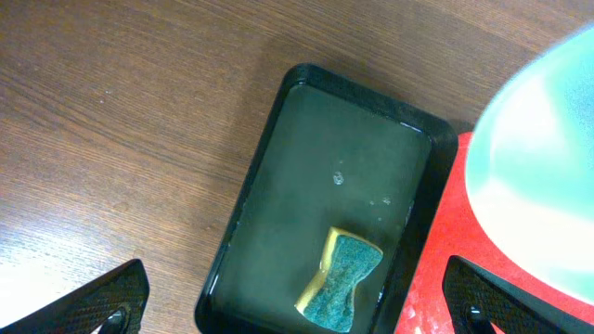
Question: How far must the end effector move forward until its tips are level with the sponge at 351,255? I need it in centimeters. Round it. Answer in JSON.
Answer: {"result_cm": 16}

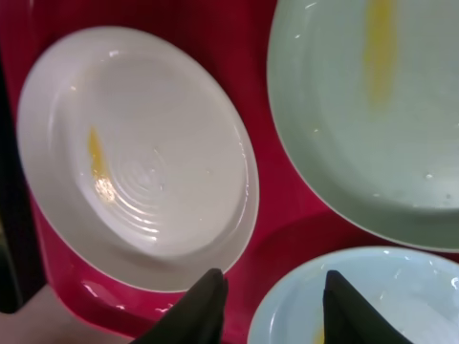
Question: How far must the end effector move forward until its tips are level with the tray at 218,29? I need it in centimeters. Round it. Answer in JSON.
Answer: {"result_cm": 14}

